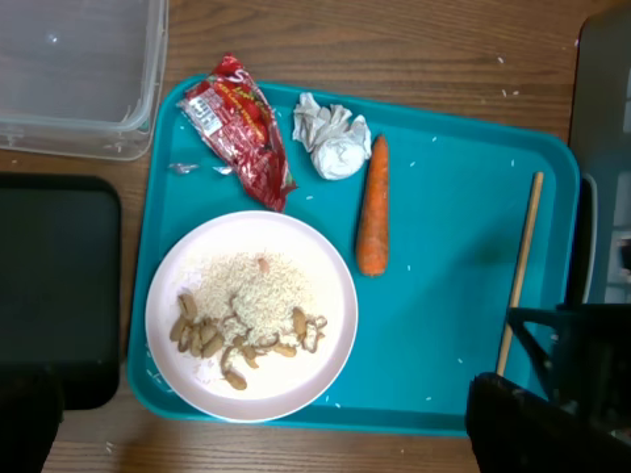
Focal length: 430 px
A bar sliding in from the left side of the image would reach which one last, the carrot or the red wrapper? The carrot.
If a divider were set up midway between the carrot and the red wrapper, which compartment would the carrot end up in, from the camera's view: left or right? Right.
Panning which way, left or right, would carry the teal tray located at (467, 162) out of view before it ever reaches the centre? Left.
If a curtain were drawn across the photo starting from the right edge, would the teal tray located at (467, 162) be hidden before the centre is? Yes.
